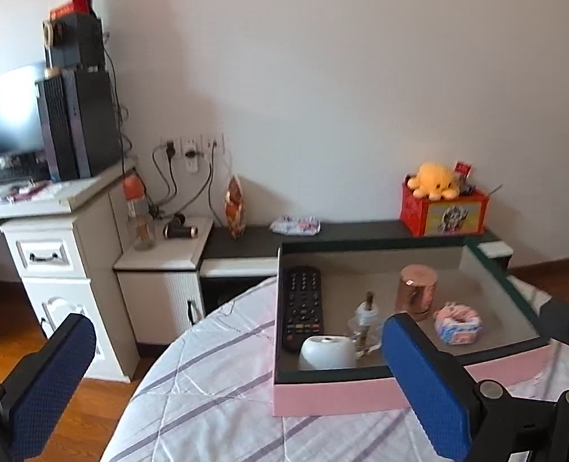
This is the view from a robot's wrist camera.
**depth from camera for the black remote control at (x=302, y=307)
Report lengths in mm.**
401 mm

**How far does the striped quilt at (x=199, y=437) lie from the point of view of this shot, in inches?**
9.9 in

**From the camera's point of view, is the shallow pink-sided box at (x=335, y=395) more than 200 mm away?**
yes

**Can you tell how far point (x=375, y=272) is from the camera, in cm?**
48.4 cm

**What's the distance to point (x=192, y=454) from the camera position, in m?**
0.233 m

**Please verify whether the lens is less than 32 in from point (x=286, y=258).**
yes

